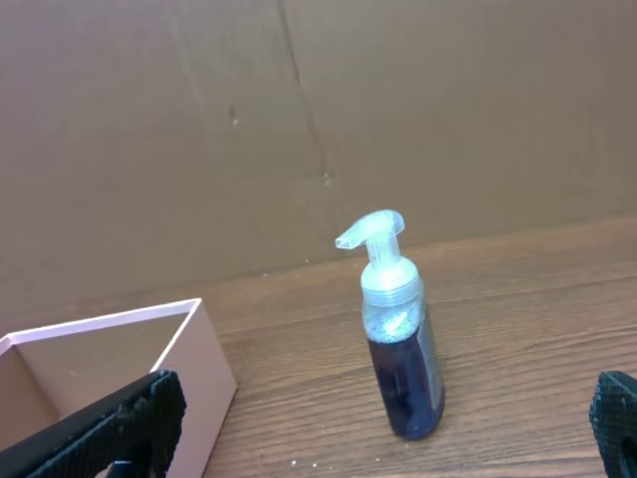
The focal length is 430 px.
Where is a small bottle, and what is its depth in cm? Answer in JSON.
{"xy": [394, 314], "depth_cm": 29.0}
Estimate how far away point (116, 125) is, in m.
0.581
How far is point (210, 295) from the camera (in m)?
0.630
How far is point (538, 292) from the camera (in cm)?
46.9
